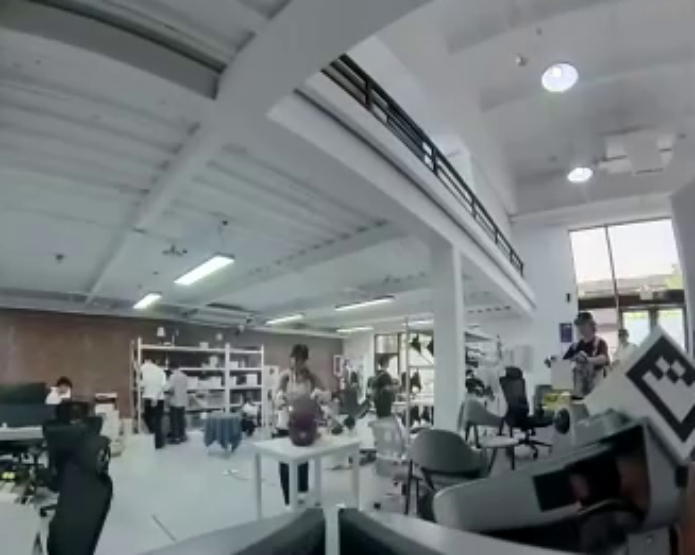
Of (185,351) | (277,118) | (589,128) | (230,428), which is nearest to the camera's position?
(277,118)

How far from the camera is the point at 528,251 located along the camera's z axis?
7.61 m

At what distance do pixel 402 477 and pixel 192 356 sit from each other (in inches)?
164.17

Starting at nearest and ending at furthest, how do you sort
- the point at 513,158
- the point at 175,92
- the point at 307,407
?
the point at 175,92 → the point at 307,407 → the point at 513,158

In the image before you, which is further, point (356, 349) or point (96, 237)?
point (356, 349)

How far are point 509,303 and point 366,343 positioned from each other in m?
2.79

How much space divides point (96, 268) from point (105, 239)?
3.838 ft

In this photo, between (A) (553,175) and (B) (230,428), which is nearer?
(B) (230,428)

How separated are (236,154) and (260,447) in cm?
225.9

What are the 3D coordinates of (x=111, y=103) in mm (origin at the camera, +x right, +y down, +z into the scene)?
(-1318, -1091, 1573)

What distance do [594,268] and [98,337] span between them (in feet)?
34.71

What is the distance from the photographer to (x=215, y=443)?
455.1 cm

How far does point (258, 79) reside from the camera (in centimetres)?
139.6

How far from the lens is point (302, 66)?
1.32 m

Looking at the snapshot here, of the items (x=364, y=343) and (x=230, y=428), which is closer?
(x=230, y=428)

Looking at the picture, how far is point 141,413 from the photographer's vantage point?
4.55 metres

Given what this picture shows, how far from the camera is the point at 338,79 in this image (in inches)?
100.05

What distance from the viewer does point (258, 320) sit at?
5.45 meters

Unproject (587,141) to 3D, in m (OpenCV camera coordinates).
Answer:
(4.905, -3.039, 5.920)

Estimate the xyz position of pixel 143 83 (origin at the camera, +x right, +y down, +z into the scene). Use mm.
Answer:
(-898, -940, 1280)

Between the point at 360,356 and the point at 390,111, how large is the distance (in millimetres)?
3783

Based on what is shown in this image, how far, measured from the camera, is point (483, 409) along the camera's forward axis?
284.0cm

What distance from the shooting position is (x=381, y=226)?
3488mm
